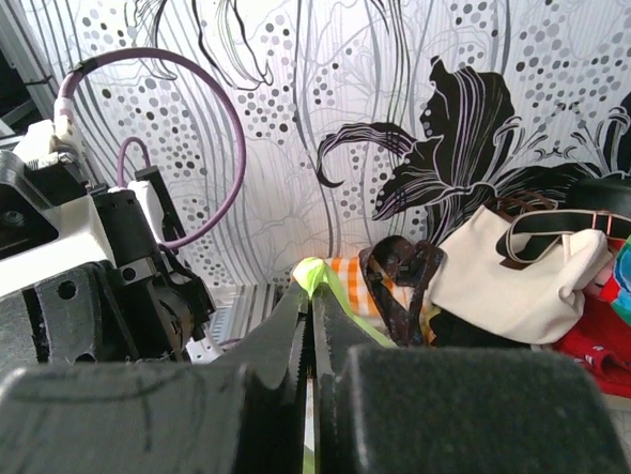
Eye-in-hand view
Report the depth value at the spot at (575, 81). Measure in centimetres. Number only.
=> 67.3
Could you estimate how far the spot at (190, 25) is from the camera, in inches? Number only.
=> 24.6
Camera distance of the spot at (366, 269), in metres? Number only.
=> 0.841
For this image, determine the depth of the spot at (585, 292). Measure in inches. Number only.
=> 25.4
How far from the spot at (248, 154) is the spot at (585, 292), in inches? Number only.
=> 23.9
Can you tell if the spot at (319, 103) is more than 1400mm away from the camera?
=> Nope
